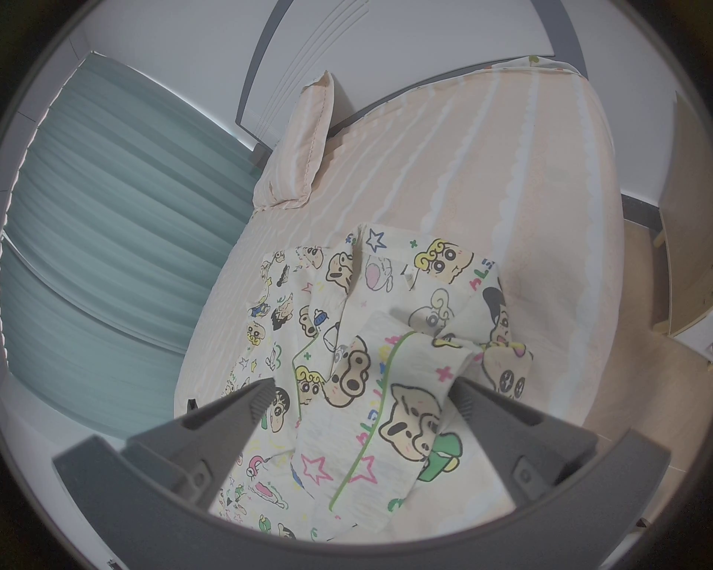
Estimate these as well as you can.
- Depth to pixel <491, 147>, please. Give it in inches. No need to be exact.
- 7 in.
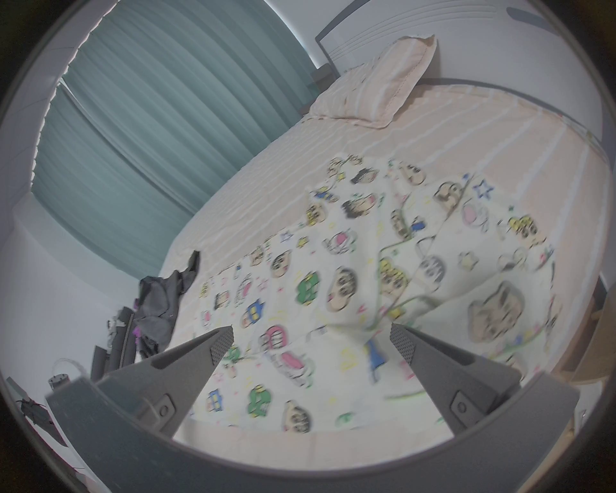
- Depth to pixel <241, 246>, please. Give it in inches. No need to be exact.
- 16 in.
